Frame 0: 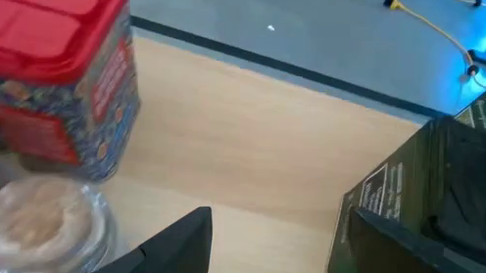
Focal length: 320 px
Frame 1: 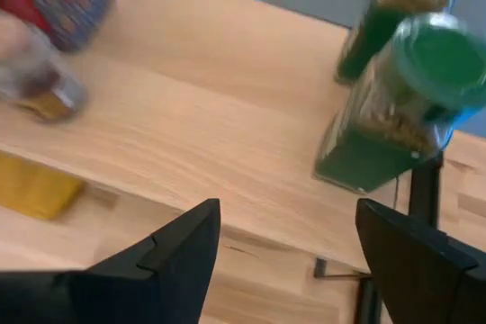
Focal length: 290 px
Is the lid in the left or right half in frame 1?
right
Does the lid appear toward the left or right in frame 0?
left
